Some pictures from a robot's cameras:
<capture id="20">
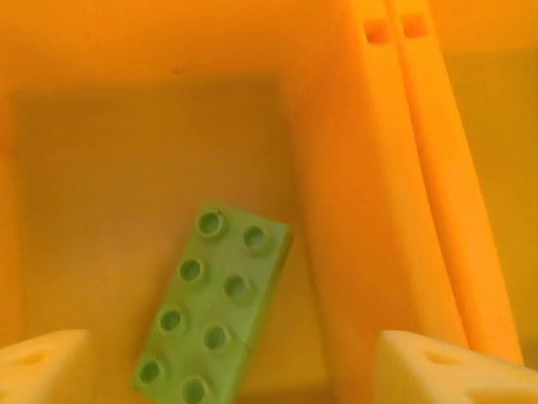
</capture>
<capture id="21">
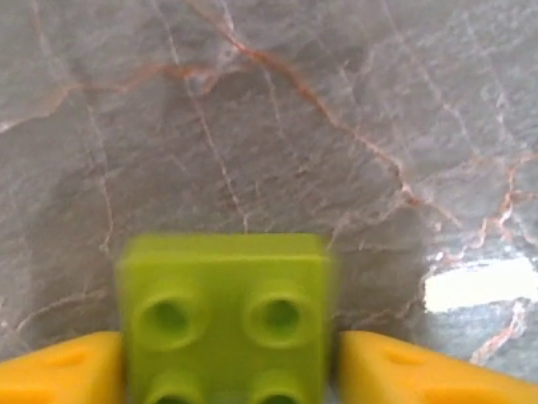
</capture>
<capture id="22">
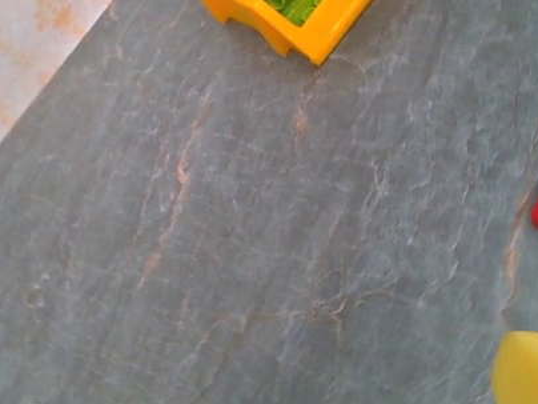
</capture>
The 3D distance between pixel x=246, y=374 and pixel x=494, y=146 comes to 216 millimetres.
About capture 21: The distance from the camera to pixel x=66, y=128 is 80 millimetres.
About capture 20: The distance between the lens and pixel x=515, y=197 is 212 millimetres.
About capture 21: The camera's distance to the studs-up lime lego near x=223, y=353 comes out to 82 millimetres.
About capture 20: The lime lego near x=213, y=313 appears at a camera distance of 162 millimetres.
